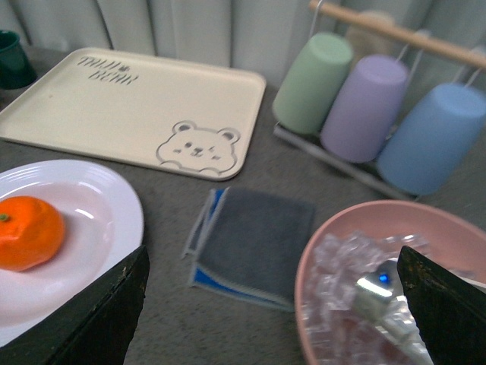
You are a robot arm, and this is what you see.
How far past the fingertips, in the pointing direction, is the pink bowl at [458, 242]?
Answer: 0.138 metres
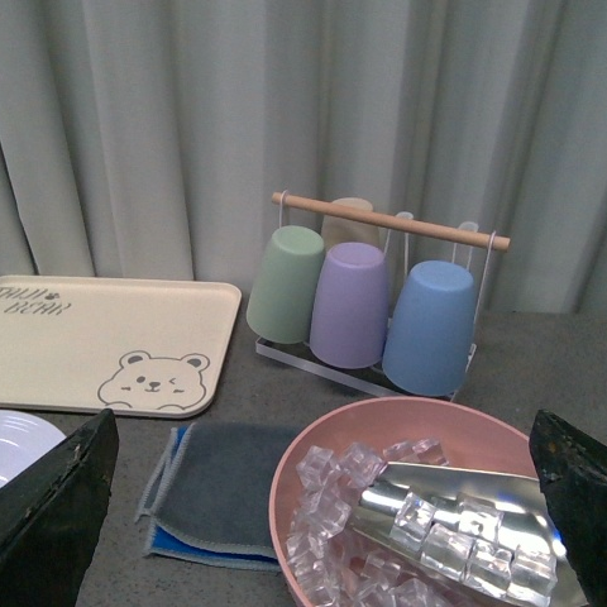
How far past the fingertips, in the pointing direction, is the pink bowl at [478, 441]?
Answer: 0.199 metres
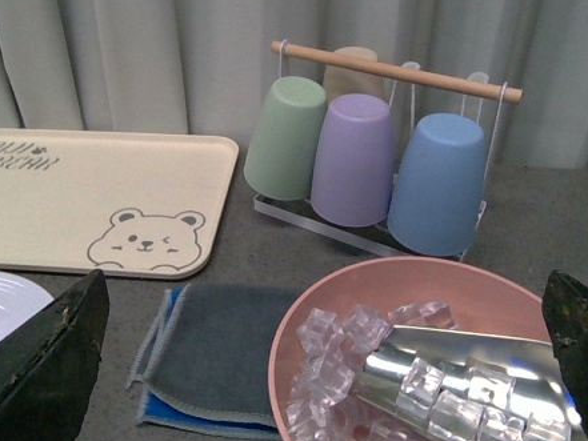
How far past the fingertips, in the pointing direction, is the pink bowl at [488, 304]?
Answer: 0.199 metres
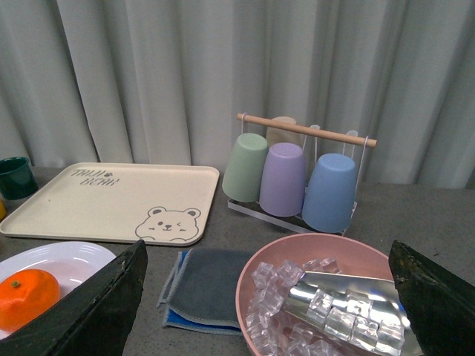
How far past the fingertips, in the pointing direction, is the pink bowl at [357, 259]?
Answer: 0.199 metres
